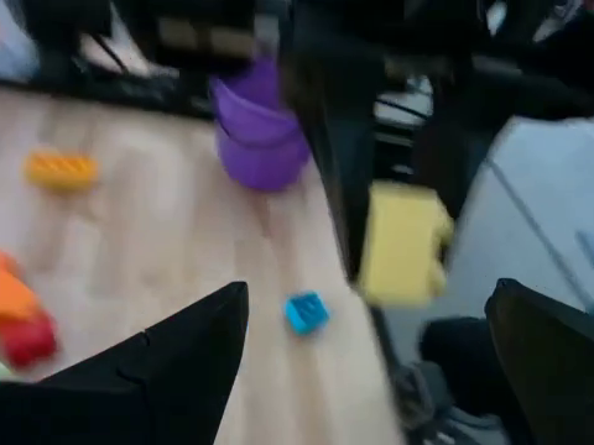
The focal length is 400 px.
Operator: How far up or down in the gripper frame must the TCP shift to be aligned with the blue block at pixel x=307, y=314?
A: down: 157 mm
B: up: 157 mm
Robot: A: down: 157 mm
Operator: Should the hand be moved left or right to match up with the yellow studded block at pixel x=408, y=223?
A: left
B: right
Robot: B: right
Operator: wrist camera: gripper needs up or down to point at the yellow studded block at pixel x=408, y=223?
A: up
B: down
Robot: A: up
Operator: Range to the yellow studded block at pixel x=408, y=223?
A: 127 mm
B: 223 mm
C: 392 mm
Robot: A: 127 mm
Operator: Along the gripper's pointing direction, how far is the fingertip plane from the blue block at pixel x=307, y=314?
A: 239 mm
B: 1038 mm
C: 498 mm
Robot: A: 239 mm
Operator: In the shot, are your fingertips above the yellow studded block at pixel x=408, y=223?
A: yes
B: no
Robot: B: no
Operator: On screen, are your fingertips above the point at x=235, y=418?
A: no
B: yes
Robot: B: yes
